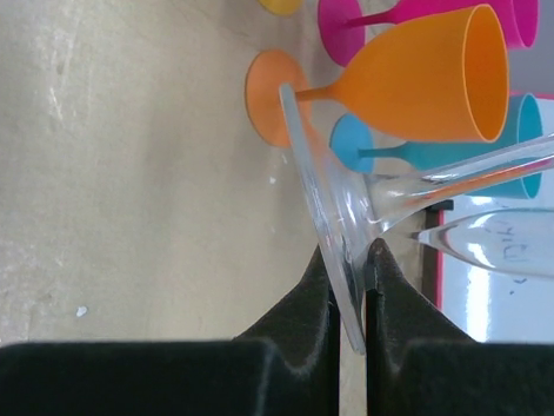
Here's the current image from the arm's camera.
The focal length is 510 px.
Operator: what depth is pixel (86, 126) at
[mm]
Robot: Relative to the camera, pixel (86, 126) sits at a depth of 286 mm.
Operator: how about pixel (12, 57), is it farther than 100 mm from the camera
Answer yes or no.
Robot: yes
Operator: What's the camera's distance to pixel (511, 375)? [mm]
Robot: The photo places pixel (511, 375) at a depth of 31 mm.
